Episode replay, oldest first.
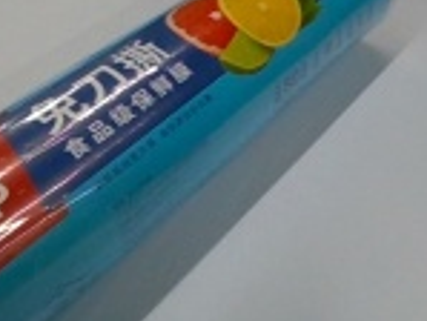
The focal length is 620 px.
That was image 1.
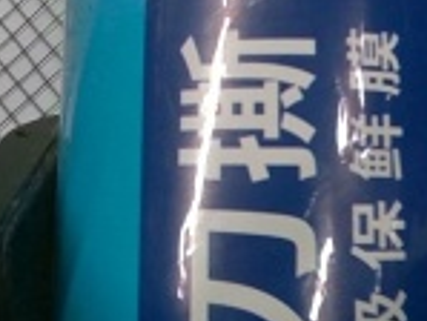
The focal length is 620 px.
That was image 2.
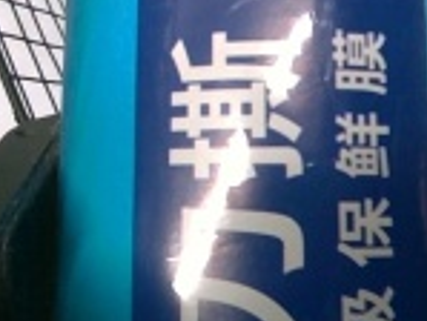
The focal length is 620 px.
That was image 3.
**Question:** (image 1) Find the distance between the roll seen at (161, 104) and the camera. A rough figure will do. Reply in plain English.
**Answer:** Roughly 187 mm.

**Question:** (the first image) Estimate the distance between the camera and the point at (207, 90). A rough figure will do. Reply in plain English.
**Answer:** 197 mm, roughly.

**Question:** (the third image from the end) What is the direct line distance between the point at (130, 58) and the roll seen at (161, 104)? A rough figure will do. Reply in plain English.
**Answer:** Around 20 mm.

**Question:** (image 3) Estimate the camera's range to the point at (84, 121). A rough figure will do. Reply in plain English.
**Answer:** Its depth is about 74 mm.

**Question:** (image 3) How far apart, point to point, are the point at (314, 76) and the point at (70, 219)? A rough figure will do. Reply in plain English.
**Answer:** Close to 34 mm.

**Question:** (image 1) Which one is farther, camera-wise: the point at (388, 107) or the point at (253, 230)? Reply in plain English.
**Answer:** That would be the point at (388, 107).

